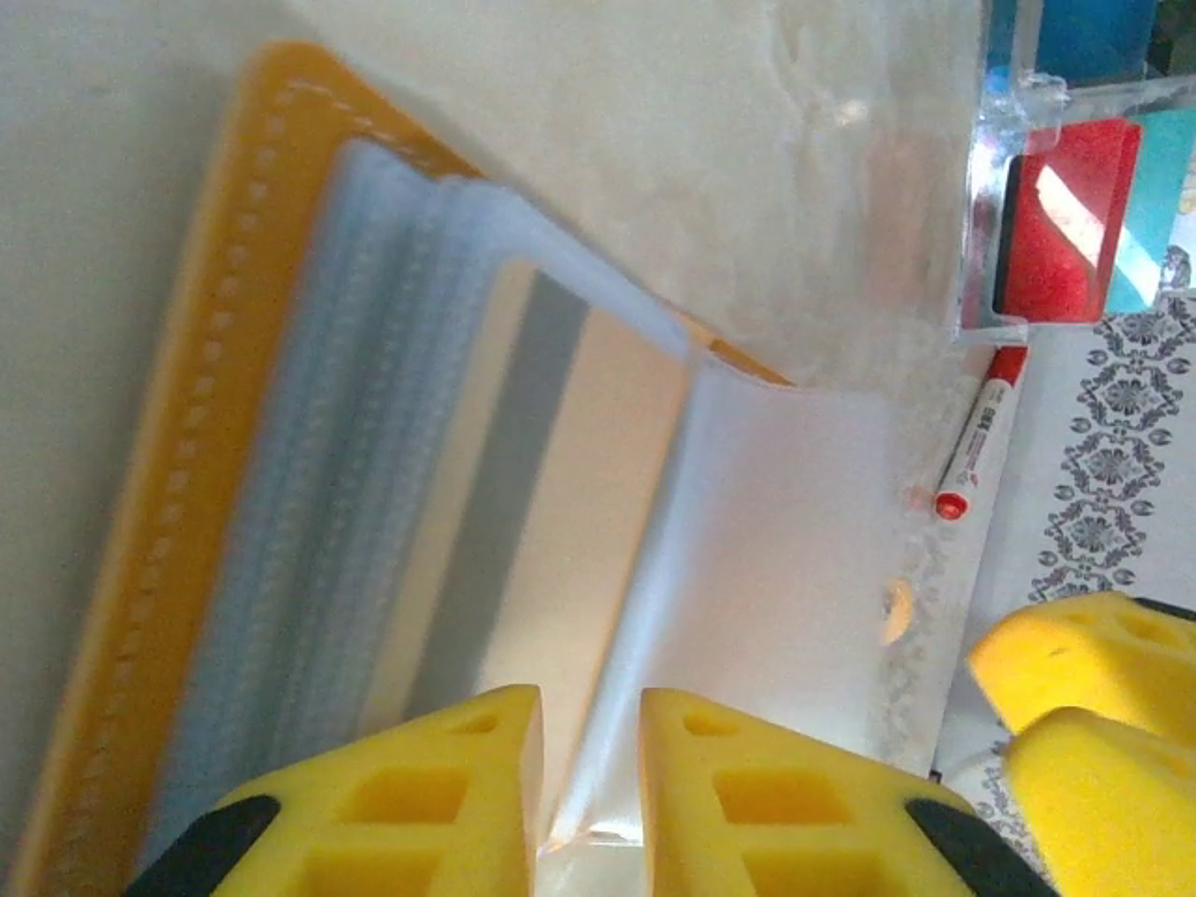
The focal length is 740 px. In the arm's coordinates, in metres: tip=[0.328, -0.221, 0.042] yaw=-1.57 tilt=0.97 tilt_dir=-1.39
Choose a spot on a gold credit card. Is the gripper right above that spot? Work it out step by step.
Gold credit card: pixel (561, 468)
Going straight down, the gripper lands at: (497, 679)
Error right in the image ≈ 0.014 m
Error up in the image ≈ 0.027 m
Image right, in the arm's axes = (cos(yaw), sin(yaw)) = (cos(-1.57), sin(-1.57)) = (0.001, -1.000)
Image up, in the arm's axes = (-sin(yaw), cos(yaw)) = (1.000, 0.001)
Move = error right × image right + error up × image up = 0.014 × (0.001, -1.000) + 0.027 × (1.000, 0.001) = (0.027, -0.014) m
Goal = tip + move = (0.328, -0.221) + (0.027, -0.014) = (0.355, -0.235) m
Distance to move = √(0.027² + (-0.014)²) = 0.030 m
Lined up (within 0.02 m)? 0.030 ≥ 0.02, so no
